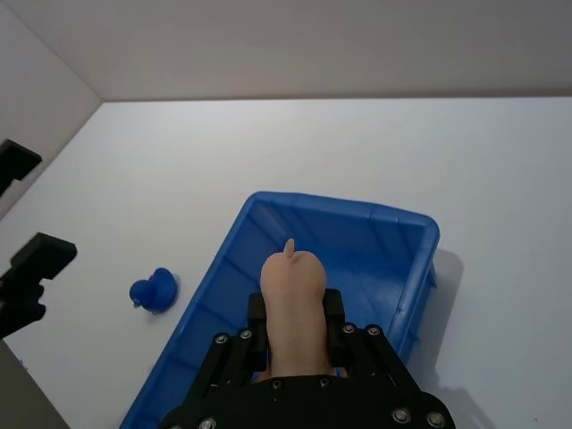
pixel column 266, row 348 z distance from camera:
0.15 metres.
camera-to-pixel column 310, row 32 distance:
0.42 metres.
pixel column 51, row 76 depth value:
0.82 metres.
